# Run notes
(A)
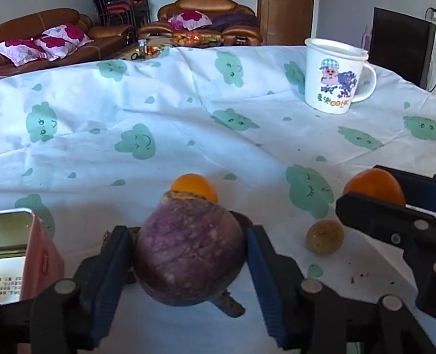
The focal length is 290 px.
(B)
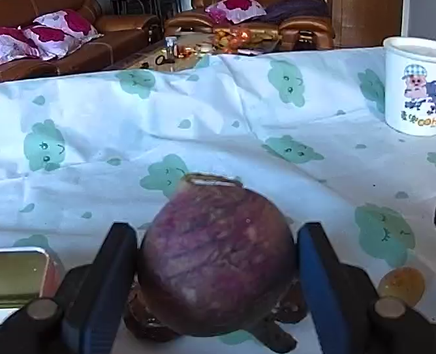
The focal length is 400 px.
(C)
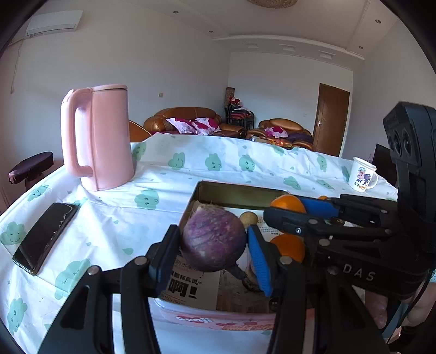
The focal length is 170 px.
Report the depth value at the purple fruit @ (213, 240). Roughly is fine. 10 cm
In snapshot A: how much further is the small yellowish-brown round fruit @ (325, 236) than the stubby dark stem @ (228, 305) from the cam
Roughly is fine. 6 cm
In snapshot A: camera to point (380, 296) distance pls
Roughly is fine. 16 cm
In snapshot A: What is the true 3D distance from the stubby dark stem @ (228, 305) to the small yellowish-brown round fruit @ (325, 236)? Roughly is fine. 9 cm
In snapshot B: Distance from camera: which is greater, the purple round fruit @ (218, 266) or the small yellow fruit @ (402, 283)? the small yellow fruit
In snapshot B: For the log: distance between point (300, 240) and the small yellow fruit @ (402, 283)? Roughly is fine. 12 cm
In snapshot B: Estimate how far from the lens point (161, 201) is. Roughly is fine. 31 cm
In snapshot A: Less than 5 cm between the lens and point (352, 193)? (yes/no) no
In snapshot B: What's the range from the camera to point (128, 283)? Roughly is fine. 11 cm
